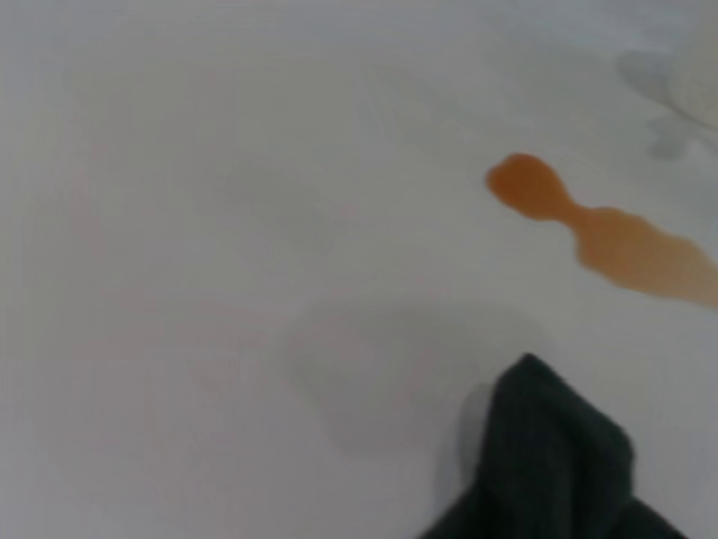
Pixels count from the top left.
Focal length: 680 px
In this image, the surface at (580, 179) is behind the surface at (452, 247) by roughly 52 millimeters.
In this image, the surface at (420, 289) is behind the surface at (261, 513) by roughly 74 millimeters.
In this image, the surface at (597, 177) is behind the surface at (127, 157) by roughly 59 millimeters.
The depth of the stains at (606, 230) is 325 millimeters.
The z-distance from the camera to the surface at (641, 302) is 296 millimeters.
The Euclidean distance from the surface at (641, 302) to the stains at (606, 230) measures 44 millimeters.
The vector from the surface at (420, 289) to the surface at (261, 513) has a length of 112 millimeters.
